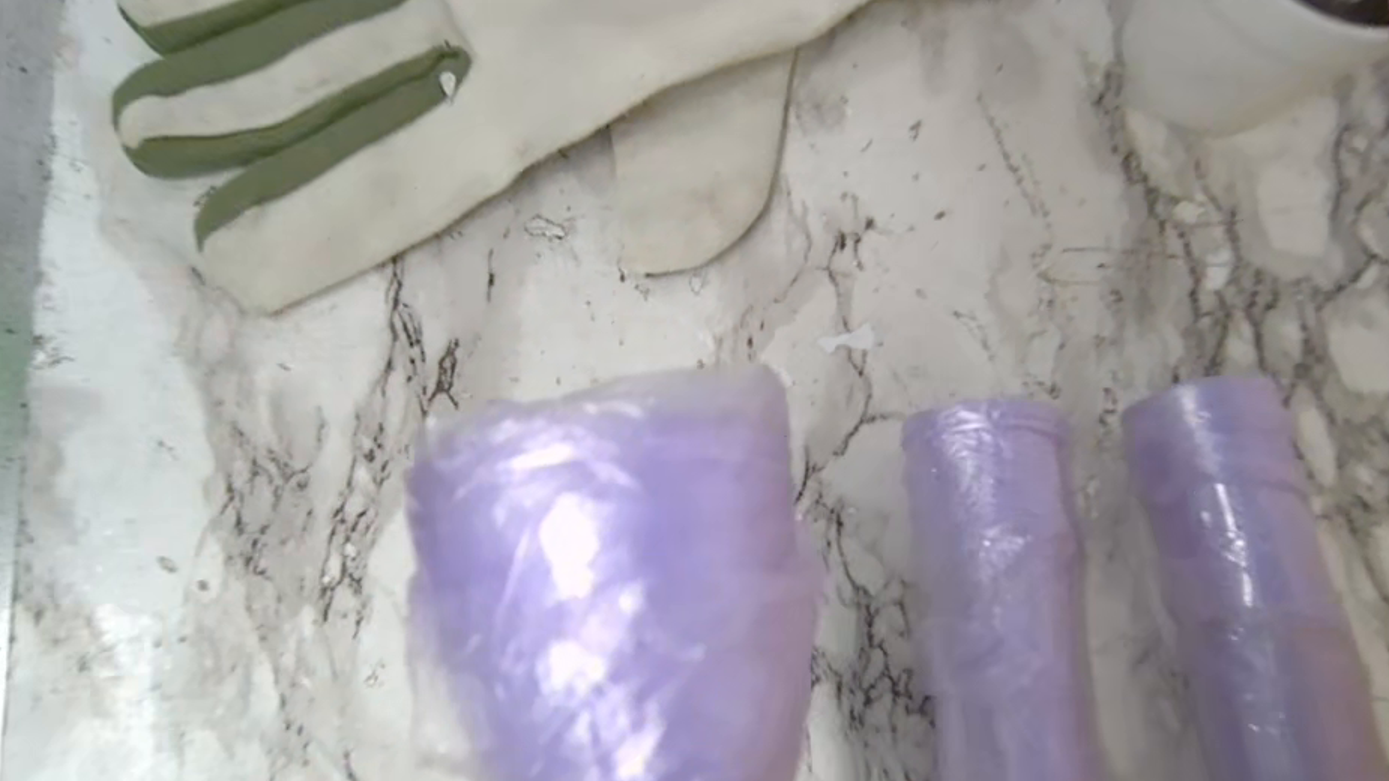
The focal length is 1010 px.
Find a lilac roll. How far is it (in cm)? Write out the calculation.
Location: (984, 458)
Edges: (919, 665), (1084, 645)
Size in pixels = √((1084 − 919)² + (665 − 645)²) = 166 px
True size ≈ 3.6 cm
Depth = focal length × true size / size in pixels = 1010 × 3.6 / 166 = 21.9 cm
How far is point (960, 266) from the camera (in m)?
0.28
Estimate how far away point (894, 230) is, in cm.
28.6
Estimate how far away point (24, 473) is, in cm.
24.3
